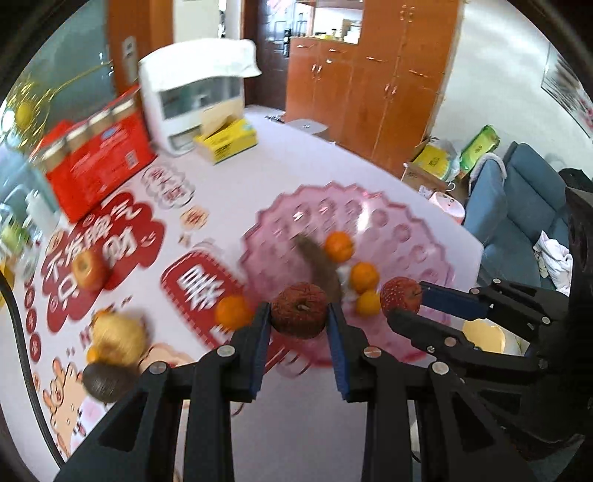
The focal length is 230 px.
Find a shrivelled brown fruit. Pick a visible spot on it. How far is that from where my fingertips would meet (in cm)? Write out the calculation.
Where the fingertips would meet: pixel (294, 310), depth ~ 13.1 cm
Shrivelled brown fruit: pixel (299, 310), depth ~ 10.4 cm
Ahead = object depth - fingertip depth = 10.4 - 13.1 = -2.7 cm
Right of the fingertips ~ 0.2 cm
Down from the fingertips ~ -0.7 cm
Distance = sqrt(ahead**2 + right**2 + down**2) = sqrt((-2.7)**2 + 0.2**2 + (-0.7)**2) = 2.8 cm
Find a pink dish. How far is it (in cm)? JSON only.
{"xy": [390, 238], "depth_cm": 33.0}
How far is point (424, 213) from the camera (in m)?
0.430
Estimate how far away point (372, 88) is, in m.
1.345
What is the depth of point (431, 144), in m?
1.476
